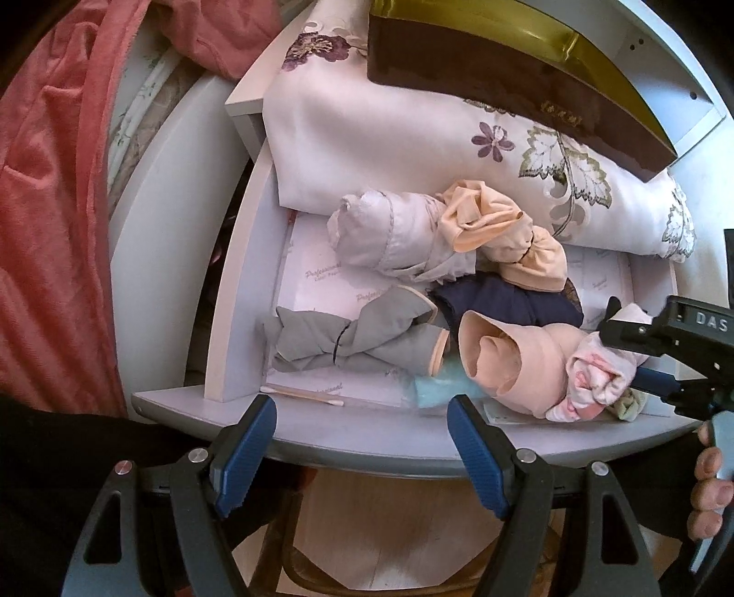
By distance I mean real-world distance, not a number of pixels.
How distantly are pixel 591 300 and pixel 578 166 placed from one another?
0.15 metres

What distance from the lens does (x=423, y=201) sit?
20.5 cm

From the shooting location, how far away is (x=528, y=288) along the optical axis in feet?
0.75

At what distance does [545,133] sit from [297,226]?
0.23 metres

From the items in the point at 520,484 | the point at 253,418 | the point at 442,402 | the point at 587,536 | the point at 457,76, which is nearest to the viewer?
the point at 587,536

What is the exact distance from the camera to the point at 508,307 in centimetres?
22.5

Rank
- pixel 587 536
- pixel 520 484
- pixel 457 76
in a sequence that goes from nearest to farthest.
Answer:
pixel 587 536 < pixel 520 484 < pixel 457 76

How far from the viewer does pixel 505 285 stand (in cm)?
22.9

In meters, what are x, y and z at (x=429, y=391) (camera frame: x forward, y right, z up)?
(0.238, 0.057, -0.048)

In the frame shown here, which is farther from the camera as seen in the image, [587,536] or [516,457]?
[516,457]

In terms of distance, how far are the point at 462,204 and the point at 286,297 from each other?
0.531 ft

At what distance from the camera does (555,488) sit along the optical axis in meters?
0.06

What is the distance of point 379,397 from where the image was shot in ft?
0.83

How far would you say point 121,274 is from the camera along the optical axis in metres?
0.20

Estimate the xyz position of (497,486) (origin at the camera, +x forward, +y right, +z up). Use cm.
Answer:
(6.3, 3.4, -3.7)

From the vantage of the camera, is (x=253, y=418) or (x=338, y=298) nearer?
(x=253, y=418)

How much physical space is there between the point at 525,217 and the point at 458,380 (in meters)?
0.13

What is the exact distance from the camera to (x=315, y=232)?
0.896ft

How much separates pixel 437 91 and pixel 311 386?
0.24 metres

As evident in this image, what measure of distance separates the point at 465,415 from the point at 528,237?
0.17 meters

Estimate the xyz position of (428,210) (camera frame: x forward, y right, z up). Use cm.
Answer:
(20.4, 5.1, 8.3)

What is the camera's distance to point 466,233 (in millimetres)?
193

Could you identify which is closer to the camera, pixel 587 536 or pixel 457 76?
pixel 587 536
